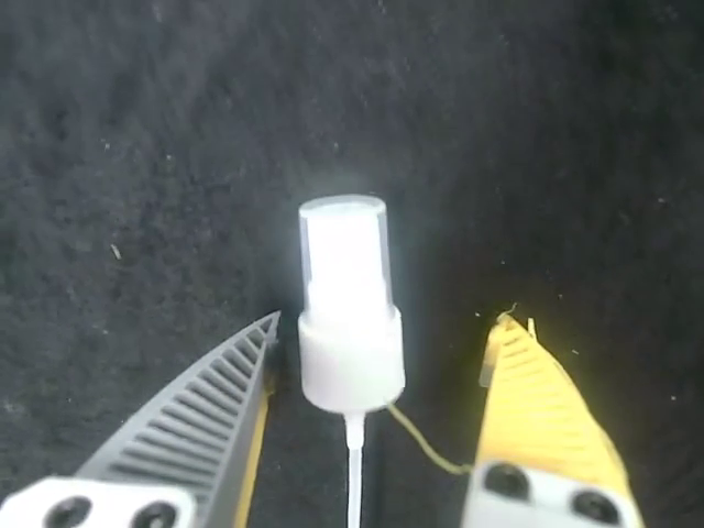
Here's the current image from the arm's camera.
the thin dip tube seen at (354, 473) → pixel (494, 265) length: 2.7in
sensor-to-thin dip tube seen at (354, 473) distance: 5.3in
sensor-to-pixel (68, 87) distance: 3.7in
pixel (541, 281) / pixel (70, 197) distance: 4.0in
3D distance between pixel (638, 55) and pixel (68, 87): 4.2in
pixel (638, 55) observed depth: 3.7in
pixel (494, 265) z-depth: 4.3in
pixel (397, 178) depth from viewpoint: 4.0in
